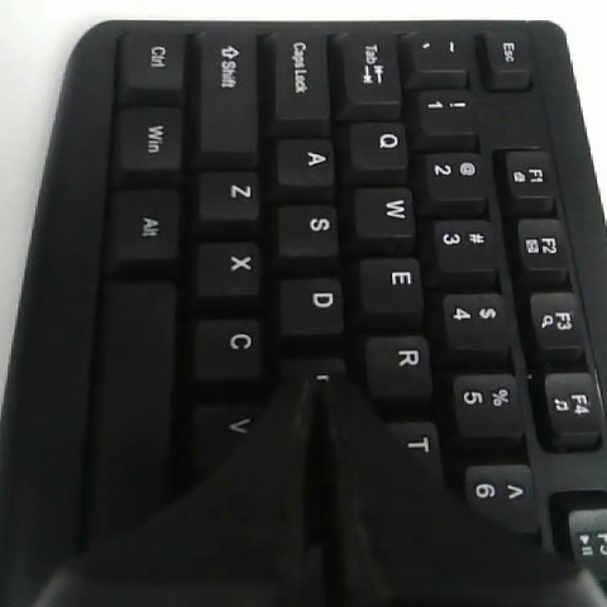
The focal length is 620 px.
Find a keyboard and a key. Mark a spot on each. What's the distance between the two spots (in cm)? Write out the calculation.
Keyboard: pixel (277, 201), depth ≈ 15.3 cm
Key: pixel (226, 116), depth ≈ 15.8 cm
Difference in the image plane ≈ 2.5 cm
Depth difference = 15.8 - 15.3 = 0.5 cm
Straight-line distance = √(difference in the image plane² + depth difference²) = √(2.5² + 0.5²) = 2.5 cm
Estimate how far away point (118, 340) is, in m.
0.139
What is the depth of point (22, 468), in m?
0.133
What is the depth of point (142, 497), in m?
0.128
